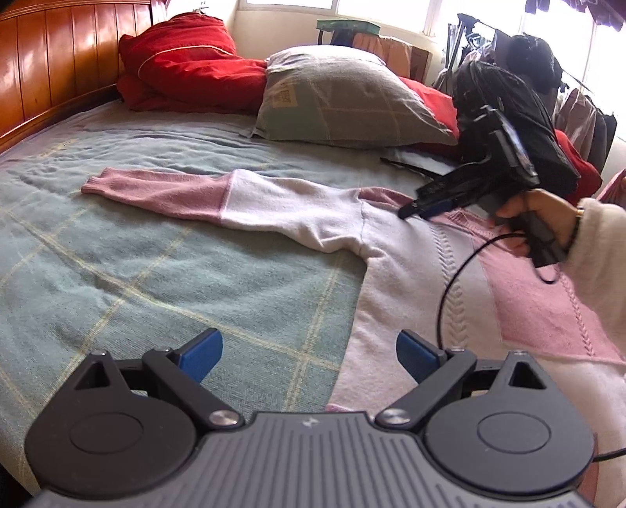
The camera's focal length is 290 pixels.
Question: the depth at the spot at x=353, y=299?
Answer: Looks like 25.6 cm.

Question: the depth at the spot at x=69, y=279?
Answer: Looks like 21.0 cm.

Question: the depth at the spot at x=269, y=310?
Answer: Looks like 23.3 cm.

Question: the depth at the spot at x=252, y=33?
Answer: Looks like 185.1 cm.

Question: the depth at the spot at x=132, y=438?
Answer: Looks like 4.6 cm.

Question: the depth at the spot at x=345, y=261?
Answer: Looks like 29.5 cm.

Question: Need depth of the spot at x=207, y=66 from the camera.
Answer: Roughly 66.2 cm from the viewpoint.

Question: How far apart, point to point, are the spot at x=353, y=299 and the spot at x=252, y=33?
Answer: I get 259.1 cm.

